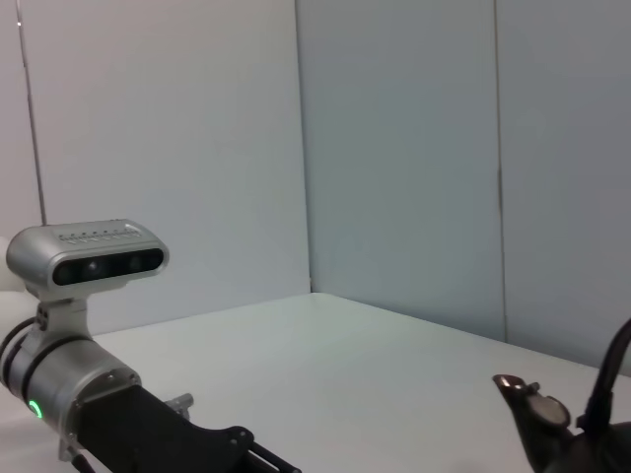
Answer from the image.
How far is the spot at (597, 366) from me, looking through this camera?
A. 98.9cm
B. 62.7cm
B.
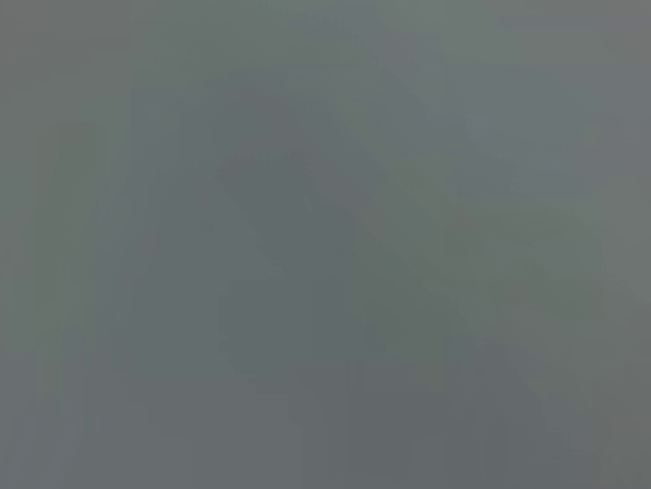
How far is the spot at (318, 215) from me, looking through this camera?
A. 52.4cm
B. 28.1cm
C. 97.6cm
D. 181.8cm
A.
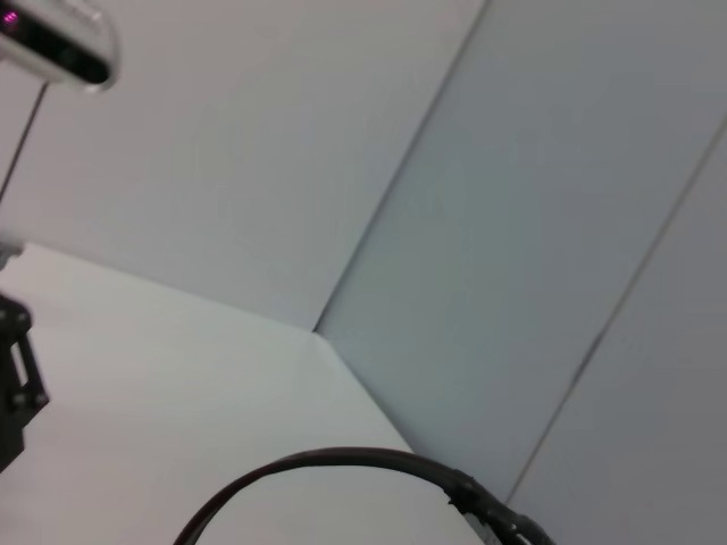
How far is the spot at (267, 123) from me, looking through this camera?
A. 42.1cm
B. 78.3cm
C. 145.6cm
B.
